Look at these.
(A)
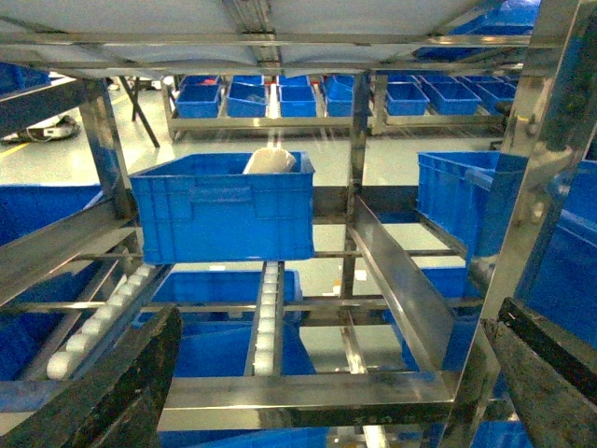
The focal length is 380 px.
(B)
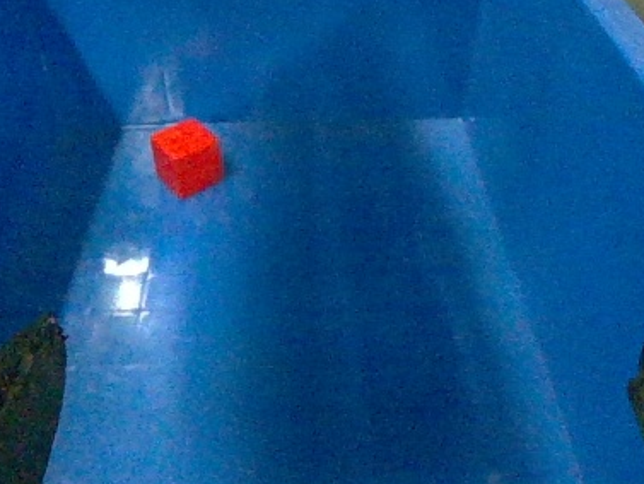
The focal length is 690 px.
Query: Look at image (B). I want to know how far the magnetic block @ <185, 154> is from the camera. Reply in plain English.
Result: Roughly 17.5 in.
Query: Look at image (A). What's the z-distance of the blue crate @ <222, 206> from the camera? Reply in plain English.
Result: 25.6 in, roughly.
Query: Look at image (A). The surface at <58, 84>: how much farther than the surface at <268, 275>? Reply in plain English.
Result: by 4.6 in
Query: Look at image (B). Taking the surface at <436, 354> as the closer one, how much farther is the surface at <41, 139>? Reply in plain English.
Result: Just about 3.0 in.
